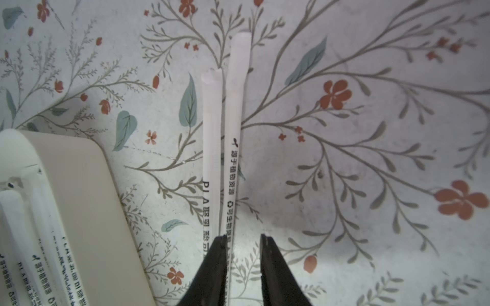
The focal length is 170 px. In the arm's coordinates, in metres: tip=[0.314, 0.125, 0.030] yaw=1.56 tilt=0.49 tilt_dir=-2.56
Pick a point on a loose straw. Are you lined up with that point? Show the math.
Loose straw: at (233, 158)
Going straight down, the gripper lands at: (251, 231)
Offset right in the picture: about -0.011 m
Offset up in the picture: about 0.045 m
Picture right, in the arm's axes = (cos(yaw), sin(yaw)) = (cos(1.56), sin(1.56)) = (0.011, 1.000)
Picture up, in the arm's axes = (-sin(yaw), cos(yaw)) = (-1.000, 0.011)
Move = offset right * picture right + offset up * picture up = -0.011 * (0.011, 1.000) + 0.045 * (-1.000, 0.011) = (-0.045, -0.011) m
Target = tip + move = (0.314, 0.125) + (-0.045, -0.011) = (0.269, 0.114) m
Distance to move = sqrt((-0.045)^2 + (-0.011)^2) = 0.046 m
Lined up (within 0.02 m)? 0.046 >= 0.02, so no
